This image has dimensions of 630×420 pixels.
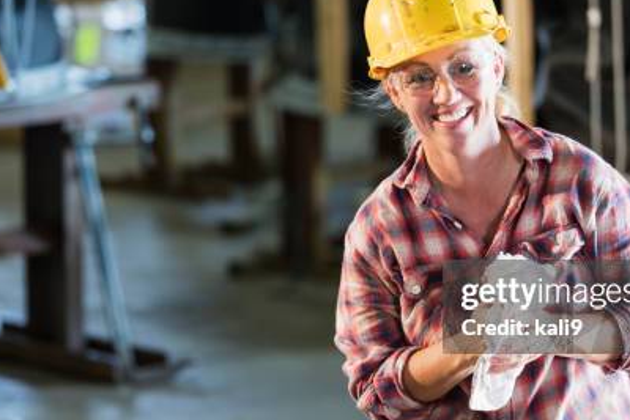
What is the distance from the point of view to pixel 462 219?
346 cm

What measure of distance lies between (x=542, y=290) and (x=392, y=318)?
375 millimetres

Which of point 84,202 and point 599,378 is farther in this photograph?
point 84,202

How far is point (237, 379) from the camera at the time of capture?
8.35m

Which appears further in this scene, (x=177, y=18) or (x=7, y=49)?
(x=177, y=18)

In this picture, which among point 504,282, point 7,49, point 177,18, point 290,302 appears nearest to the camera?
point 504,282

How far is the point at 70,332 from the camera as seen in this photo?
27.9ft

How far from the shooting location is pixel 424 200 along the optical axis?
3457 mm

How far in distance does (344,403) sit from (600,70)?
178 centimetres

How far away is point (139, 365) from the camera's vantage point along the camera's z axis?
332 inches

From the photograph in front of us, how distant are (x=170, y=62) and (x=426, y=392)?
330 inches

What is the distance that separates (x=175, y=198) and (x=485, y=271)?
28.4 ft

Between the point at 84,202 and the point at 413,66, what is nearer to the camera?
the point at 413,66

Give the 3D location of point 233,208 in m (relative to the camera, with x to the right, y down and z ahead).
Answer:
(-0.36, -0.01, 11.59)

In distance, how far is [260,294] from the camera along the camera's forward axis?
9.78m

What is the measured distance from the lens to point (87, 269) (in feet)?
33.3

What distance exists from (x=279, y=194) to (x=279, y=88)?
2031 mm

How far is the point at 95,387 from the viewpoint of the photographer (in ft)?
26.9

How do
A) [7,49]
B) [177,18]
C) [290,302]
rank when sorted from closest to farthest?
[7,49] < [290,302] < [177,18]

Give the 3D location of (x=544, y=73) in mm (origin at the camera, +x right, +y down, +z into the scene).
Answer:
(605, -362, 6977)

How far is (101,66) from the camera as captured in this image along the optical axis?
881 centimetres

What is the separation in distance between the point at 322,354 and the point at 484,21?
542 centimetres

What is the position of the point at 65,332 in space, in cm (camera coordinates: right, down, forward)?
(-80, 39, 850)
